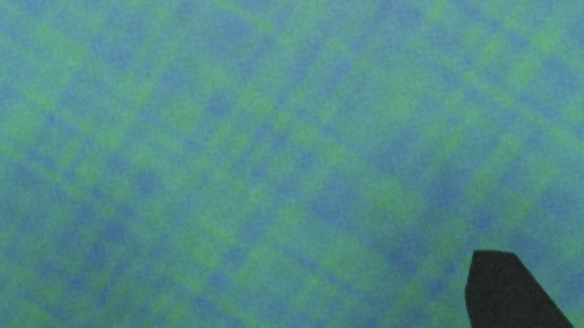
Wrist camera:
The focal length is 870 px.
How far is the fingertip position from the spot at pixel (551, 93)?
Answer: Approximately 82 mm.
